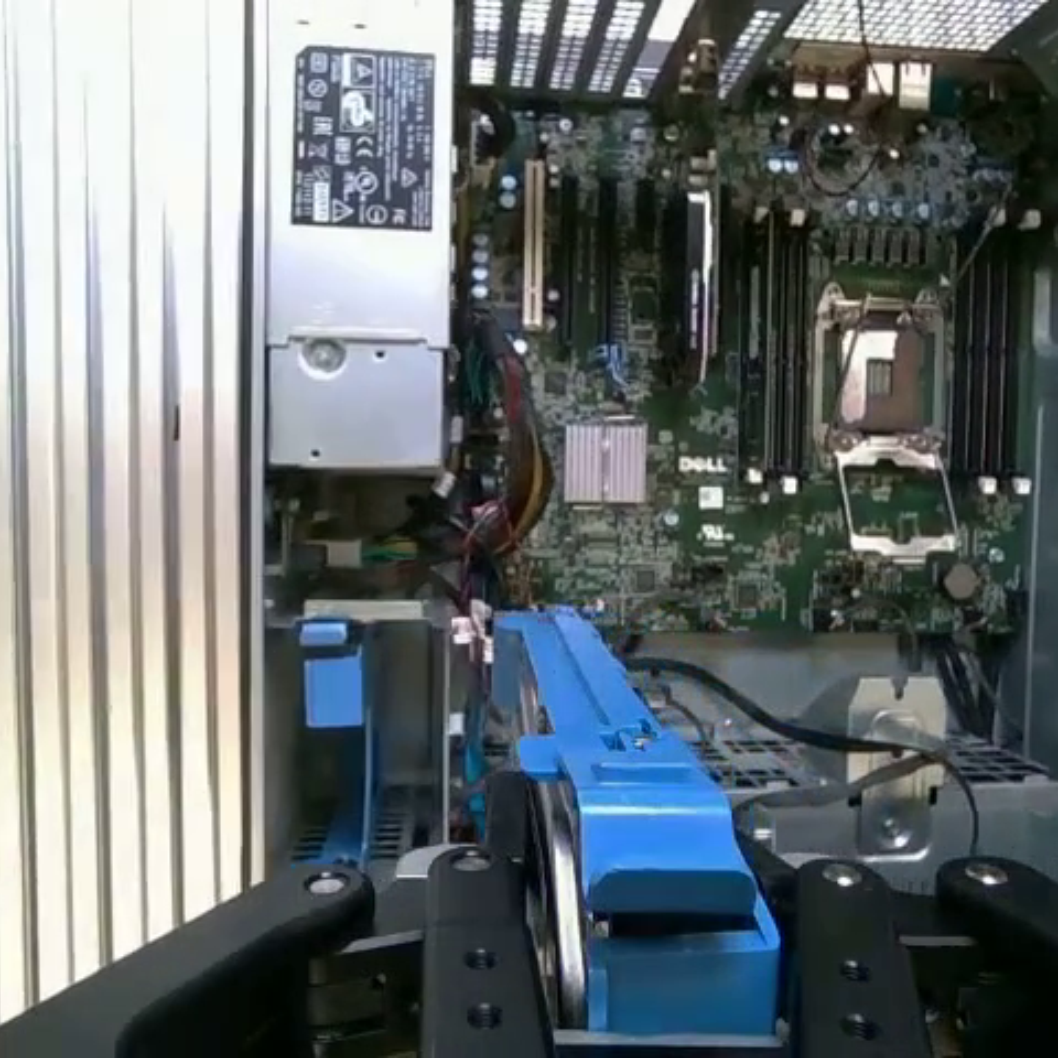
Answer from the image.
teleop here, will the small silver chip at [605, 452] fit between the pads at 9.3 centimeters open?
yes
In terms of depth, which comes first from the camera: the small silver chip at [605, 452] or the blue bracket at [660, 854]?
the blue bracket
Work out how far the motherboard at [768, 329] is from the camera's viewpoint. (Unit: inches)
18.8 inches
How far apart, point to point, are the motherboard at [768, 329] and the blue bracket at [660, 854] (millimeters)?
425 millimeters
